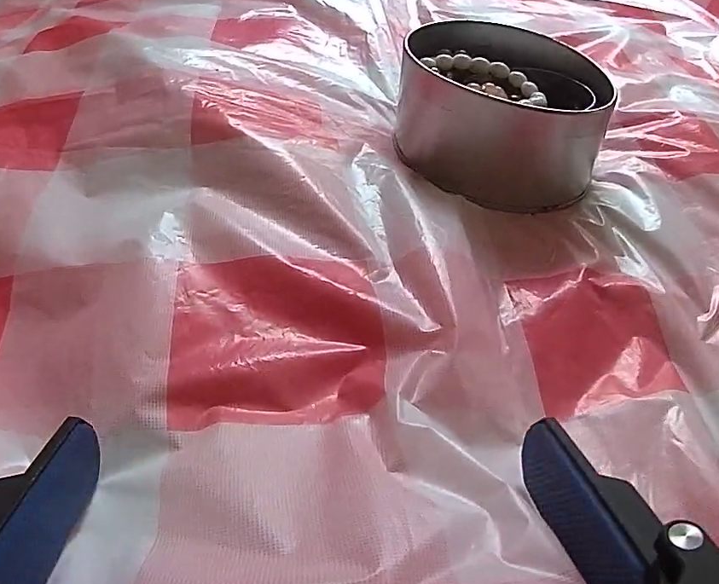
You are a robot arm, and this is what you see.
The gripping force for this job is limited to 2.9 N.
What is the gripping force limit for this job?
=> The gripping force limit is 2.9 N.
Does the camera see point (300, 142) from a shorter distance than the red-and-white checked plastic sheet at pixel (276, 336)?
=> No
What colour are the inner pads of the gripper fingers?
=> Dark blue
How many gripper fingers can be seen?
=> Two
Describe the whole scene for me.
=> An open, round metal tin holding a string of pale beads sits near the top right on a wrinkled, shiny plastic sheet with a red and white check pattern. Two gripper fingers reach in from the lower left and lower right corners. The surface between them is empty.
